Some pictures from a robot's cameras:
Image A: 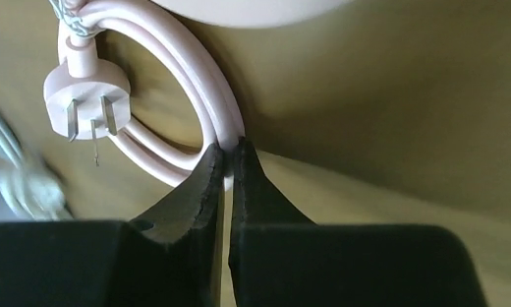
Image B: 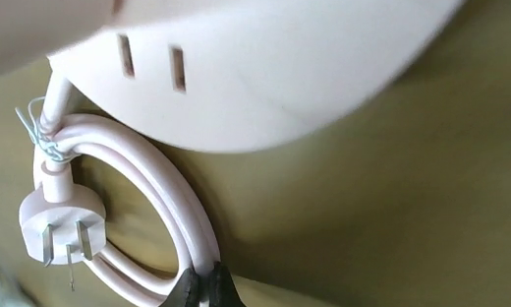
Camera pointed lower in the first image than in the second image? Yes
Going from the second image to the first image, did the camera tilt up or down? Down
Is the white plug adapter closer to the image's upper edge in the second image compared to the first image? No
